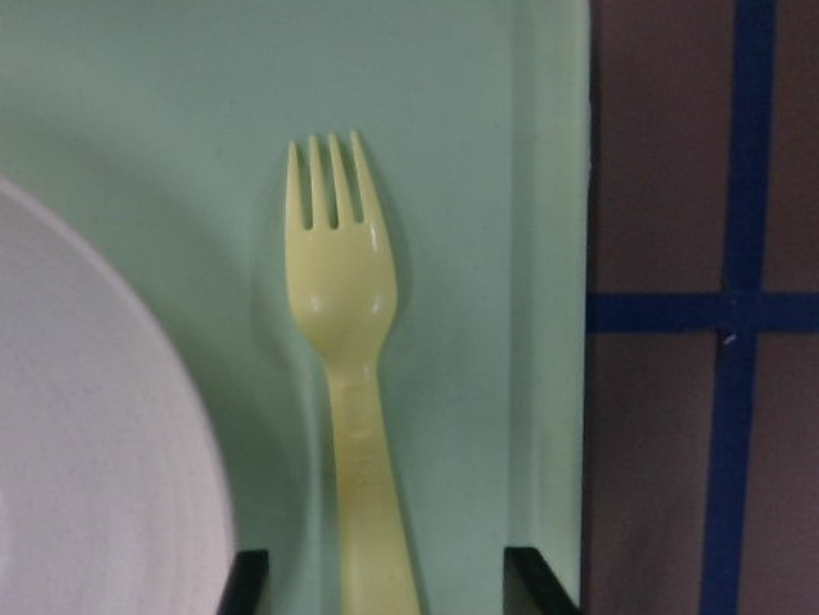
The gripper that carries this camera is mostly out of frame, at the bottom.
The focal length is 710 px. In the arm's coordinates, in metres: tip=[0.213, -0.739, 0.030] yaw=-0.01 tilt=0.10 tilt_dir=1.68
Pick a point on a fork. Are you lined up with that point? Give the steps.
Fork: pixel (341, 285)
Going straight down, the gripper lands at: (382, 561)
Error right in the image ≈ -0.010 m
Error up in the image ≈ 0.070 m
Image right, in the arm's axes = (cos(yaw), sin(yaw)) = (cos(-0.01), sin(-0.01)) = (1.000, -0.010)
Image up, in the arm's axes = (-sin(yaw), cos(yaw)) = (0.010, 1.000)
Move = error right · image right + error up · image up = -0.010 · (1.000, -0.010) + 0.070 · (0.010, 1.000) = (-0.009, 0.070) m
Target = tip + move = (0.213, -0.739) + (-0.009, 0.070) = (0.204, -0.669) m
Distance to move = √((-0.009)² + 0.070²) = 0.071 m
Lined up (within 0.02 m)? 0.071 ≥ 0.02, so no
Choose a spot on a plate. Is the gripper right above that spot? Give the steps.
Plate: pixel (35, 507)
Going straight down, the gripper lands at: (382, 561)
Error right in the image ≈ -0.087 m
Error up in the image ≈ 0.015 m
Image right, in the arm's axes = (cos(yaw), sin(yaw)) = (cos(-0.01), sin(-0.01)) = (1.000, -0.010)
Image up, in the arm's axes = (-sin(yaw), cos(yaw)) = (0.010, 1.000)
Move = error right · image right + error up · image up = -0.087 · (1.000, -0.010) + 0.015 · (0.010, 1.000) = (-0.087, 0.016) m
Target = tip + move = (0.213, -0.739) + (-0.087, 0.016) = (0.126, -0.723) m
Distance to move = √((-0.087)² + 0.016²) = 0.088 m
Lined up (within 0.02 m)? 0.088 ≥ 0.02, so no
